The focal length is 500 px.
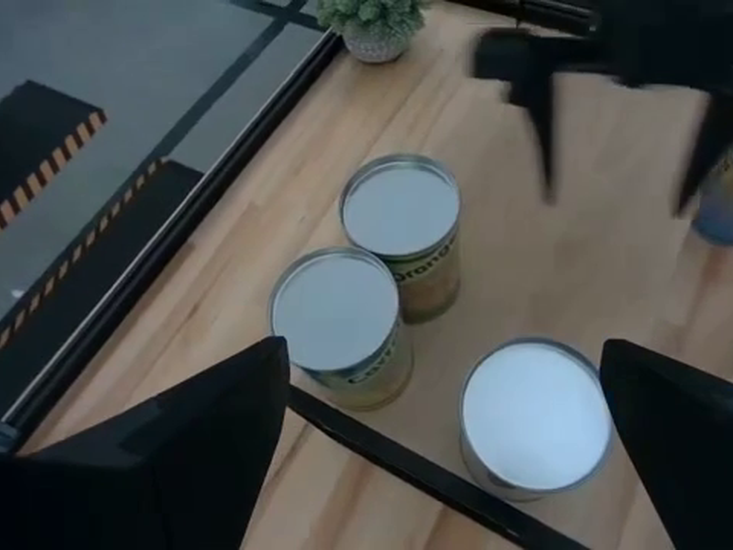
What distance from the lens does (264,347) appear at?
0.328 feet

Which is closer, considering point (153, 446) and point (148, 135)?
point (153, 446)

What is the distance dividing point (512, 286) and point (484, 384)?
0.438 feet

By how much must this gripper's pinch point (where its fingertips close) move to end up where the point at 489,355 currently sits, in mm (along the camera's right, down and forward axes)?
(38, 18, 120)

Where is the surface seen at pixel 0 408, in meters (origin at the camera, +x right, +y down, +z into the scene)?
(-0.364, 0.134, 0.523)

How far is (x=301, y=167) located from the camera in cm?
61.2

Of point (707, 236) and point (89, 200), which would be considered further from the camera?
point (89, 200)

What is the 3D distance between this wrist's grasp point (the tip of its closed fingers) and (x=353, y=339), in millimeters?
137

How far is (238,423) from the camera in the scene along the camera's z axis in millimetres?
82

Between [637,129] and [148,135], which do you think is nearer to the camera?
[637,129]

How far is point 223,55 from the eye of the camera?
2.06 meters

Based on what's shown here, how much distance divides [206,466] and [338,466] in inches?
15.88

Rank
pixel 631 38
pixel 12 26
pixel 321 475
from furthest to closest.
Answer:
pixel 12 26, pixel 321 475, pixel 631 38

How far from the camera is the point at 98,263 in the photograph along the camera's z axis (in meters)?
1.67

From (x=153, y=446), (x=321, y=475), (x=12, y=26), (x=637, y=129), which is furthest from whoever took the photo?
(x=12, y=26)

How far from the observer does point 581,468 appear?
0.651 ft

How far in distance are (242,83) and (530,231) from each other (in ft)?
6.10

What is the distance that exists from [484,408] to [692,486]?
14.6cm

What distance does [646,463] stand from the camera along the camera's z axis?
0.285 feet

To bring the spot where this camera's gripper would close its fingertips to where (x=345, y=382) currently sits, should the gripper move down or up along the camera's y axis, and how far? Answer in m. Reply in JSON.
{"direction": "down", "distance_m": 0.035}

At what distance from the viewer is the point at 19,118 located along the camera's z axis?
80.33 inches

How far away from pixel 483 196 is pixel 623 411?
0.30 metres

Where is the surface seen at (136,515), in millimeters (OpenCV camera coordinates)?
(-26, 27, 57)

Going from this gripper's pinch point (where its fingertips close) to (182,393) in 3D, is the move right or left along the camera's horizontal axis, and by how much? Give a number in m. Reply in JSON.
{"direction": "left", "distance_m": 0.048}

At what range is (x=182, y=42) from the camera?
2147 mm

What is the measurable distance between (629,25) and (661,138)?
0.20 metres

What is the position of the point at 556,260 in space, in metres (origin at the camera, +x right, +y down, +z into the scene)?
(0.136, -0.010, 0.343)
